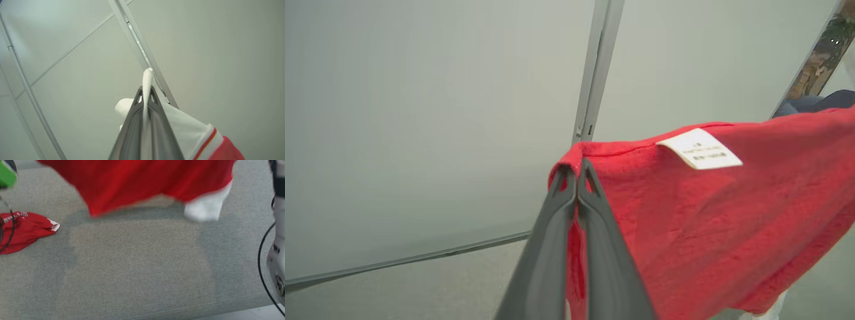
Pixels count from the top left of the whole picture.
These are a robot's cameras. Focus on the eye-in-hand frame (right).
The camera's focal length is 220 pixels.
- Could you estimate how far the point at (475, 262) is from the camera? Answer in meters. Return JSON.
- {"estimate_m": 0.406}
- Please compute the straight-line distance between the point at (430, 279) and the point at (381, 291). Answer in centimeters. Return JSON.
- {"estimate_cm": 7.3}
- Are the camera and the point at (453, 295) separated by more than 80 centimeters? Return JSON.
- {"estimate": false}
